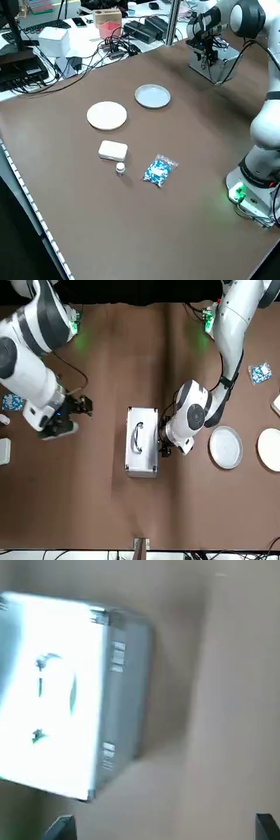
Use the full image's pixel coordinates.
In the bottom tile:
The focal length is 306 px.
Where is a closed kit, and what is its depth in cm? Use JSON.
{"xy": [61, 693], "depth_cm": 36.8}
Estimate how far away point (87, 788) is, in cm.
38.6
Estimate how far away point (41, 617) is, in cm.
35.4
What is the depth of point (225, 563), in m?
0.448
